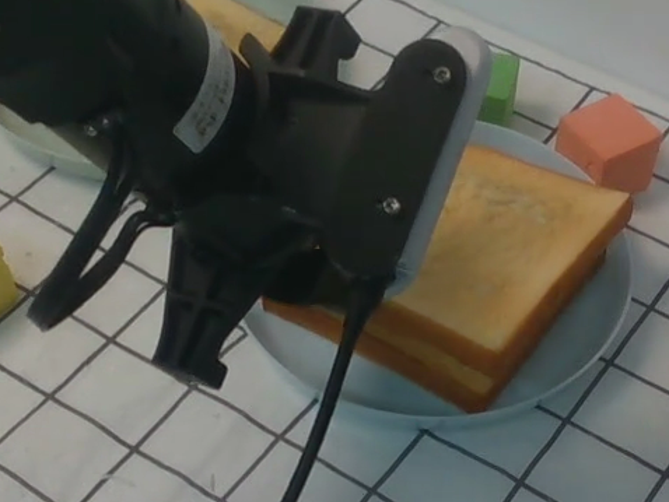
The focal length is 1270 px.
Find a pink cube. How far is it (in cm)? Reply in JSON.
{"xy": [612, 137], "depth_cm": 61.6}
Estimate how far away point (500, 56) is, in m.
0.652
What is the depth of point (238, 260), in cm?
43.7
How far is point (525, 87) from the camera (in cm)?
69.1
